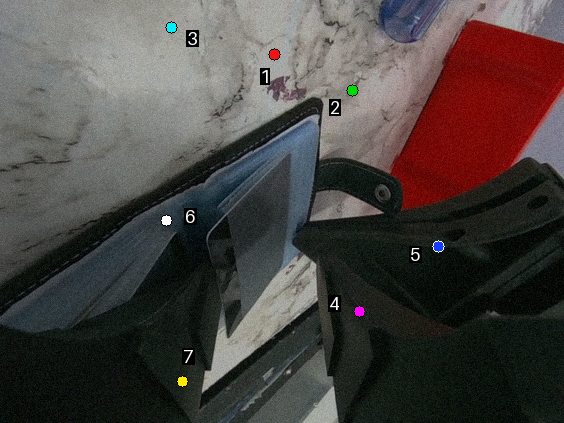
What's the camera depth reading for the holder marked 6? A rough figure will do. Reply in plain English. The camera is 114 mm from the holder marked 6.
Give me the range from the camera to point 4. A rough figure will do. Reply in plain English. Close to 82 mm.
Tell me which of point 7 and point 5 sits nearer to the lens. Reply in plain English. It looks like point 7 is nearer.
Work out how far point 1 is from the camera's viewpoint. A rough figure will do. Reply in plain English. Its depth is about 119 mm.
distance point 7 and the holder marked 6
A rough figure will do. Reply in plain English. About 50 mm, straight-line.
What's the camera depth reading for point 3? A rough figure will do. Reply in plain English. It's roughly 87 mm from the lens.
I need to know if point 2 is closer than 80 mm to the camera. No.
